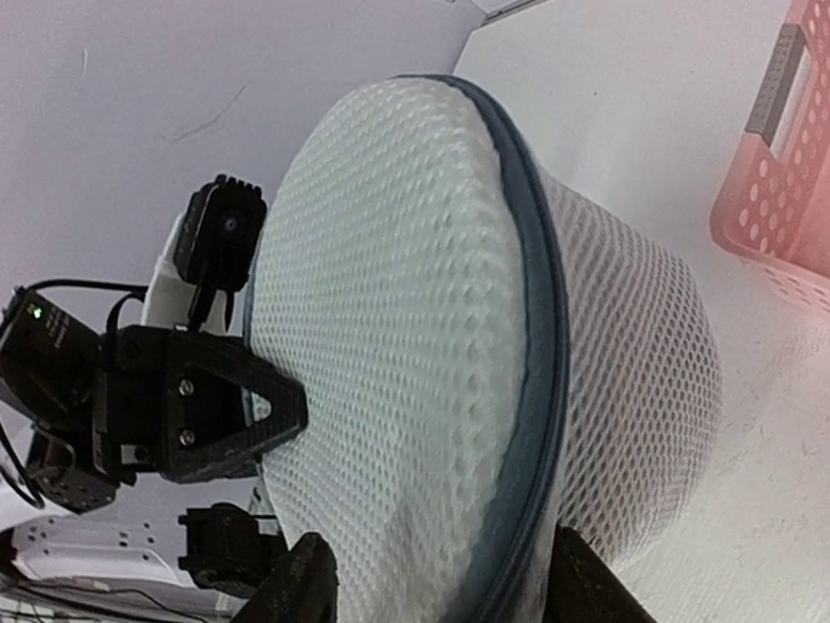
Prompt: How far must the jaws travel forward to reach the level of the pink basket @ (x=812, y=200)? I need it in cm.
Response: 17.7 centimeters

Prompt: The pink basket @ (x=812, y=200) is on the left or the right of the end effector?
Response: Right

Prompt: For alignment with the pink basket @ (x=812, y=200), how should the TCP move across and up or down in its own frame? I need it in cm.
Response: 22.7 centimeters to the right, 4.2 centimeters up

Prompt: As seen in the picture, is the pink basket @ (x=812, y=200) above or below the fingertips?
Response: Above

